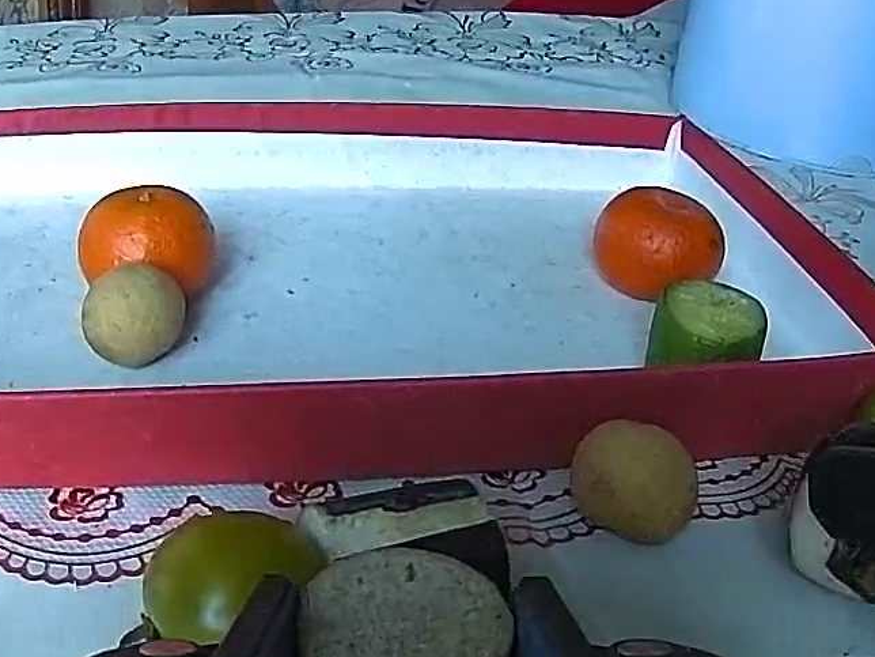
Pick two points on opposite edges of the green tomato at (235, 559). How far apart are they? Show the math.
True size ≈ 3.3 cm
Edge pixels: (147, 618), (290, 524)
Apparent size = sqrt((290 - 147)^2 + (618 - 524)^2) = 171 px
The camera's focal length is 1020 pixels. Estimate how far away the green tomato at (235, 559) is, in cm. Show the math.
Depth = focal length * true size / apparent size = 1020 * 3.3 / 171 = 19.7 cm
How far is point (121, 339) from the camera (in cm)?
27.2
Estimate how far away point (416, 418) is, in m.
0.238
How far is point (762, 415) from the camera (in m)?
0.258
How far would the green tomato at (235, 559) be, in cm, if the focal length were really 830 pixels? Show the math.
Depth = focal length * true size / apparent size = 830 * 3.3 / 171 = 16.0 cm
